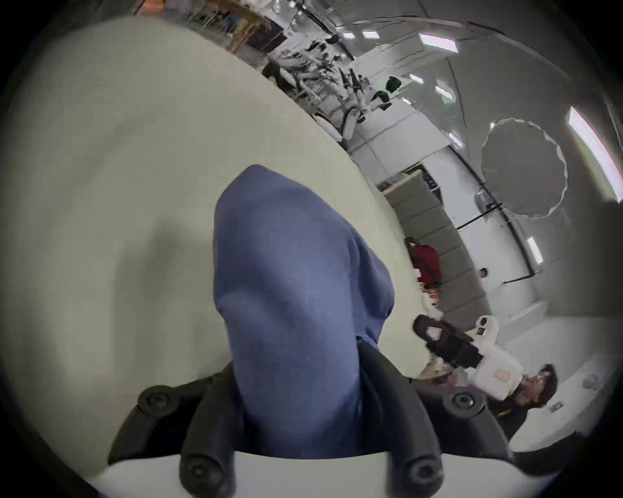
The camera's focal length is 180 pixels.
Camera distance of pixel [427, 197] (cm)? 110.6 cm.
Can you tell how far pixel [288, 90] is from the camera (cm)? 257.6 cm.
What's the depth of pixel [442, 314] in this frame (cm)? 84.3 cm.
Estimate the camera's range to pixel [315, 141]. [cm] 55.4 cm.
